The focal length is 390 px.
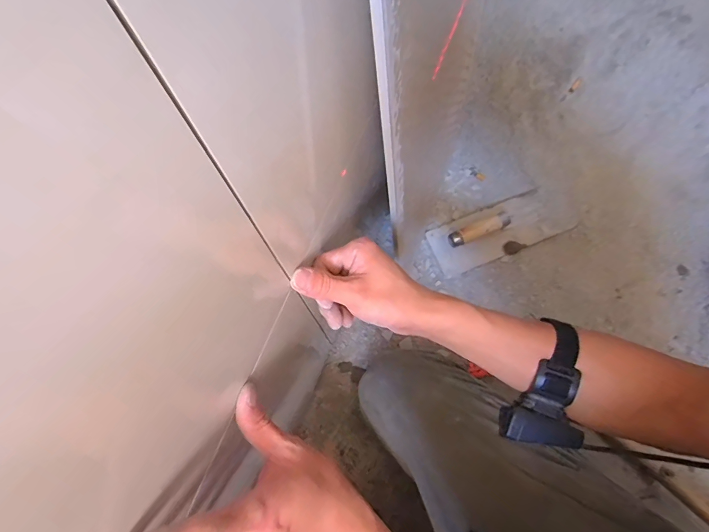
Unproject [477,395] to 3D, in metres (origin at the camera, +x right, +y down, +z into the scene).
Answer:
(0.165, 0.173, 0.523)

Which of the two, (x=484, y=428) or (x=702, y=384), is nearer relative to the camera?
(x=702, y=384)

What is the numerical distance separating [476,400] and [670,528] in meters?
0.218

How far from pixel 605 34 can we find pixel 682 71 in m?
0.166

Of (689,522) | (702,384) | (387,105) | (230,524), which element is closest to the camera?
(230,524)

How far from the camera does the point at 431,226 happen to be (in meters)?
0.815

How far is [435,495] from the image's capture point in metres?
0.471

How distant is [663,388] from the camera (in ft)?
1.122

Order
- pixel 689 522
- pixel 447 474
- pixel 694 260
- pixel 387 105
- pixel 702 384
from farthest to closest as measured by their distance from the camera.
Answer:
pixel 694 260, pixel 689 522, pixel 447 474, pixel 702 384, pixel 387 105

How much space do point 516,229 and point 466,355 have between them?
18.89 inches

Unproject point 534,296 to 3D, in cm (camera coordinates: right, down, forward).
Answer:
(35.3, 6.0, 76.6)

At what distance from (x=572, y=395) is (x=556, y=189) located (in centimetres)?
55.4

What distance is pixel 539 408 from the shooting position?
0.372 meters

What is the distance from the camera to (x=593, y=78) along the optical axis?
0.813 metres

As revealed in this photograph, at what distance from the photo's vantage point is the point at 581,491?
42.9 cm

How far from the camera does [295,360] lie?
722mm

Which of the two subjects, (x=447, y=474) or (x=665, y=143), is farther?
(x=665, y=143)

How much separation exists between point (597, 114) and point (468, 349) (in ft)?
2.290

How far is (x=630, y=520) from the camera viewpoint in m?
0.405

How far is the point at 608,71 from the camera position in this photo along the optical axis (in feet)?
2.637

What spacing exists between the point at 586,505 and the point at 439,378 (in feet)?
0.691

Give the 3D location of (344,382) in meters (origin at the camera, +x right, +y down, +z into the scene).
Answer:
(-0.019, 0.216, 0.727)

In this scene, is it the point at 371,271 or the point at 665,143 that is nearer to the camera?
the point at 371,271
